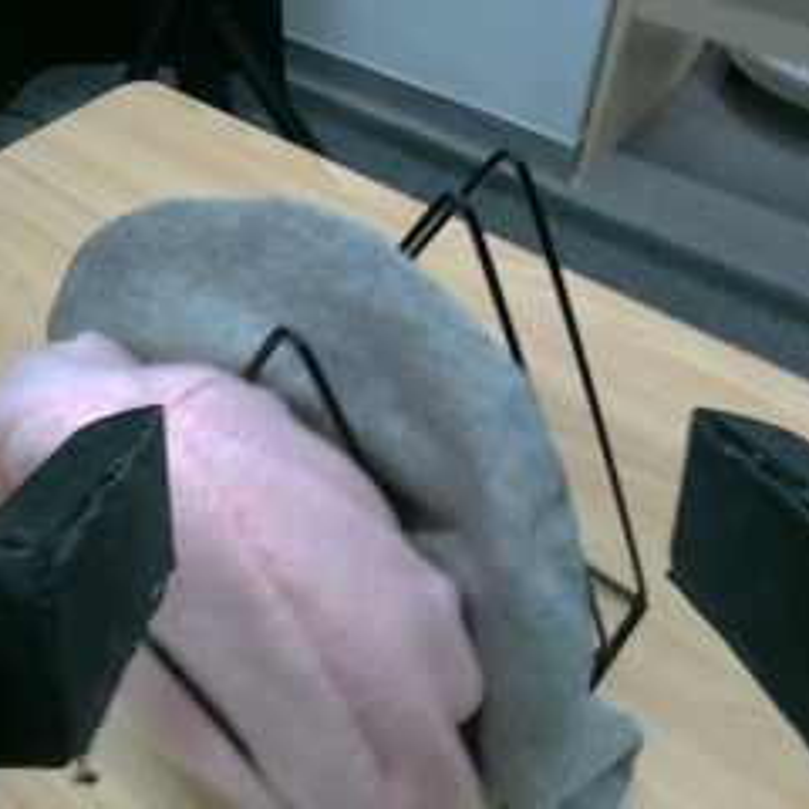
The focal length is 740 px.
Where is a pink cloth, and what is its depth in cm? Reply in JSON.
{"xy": [308, 621], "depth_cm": 12.6}
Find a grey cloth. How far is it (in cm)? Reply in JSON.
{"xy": [203, 271], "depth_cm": 19.7}
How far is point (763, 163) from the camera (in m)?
1.48
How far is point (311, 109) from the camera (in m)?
1.65
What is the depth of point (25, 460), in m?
0.13
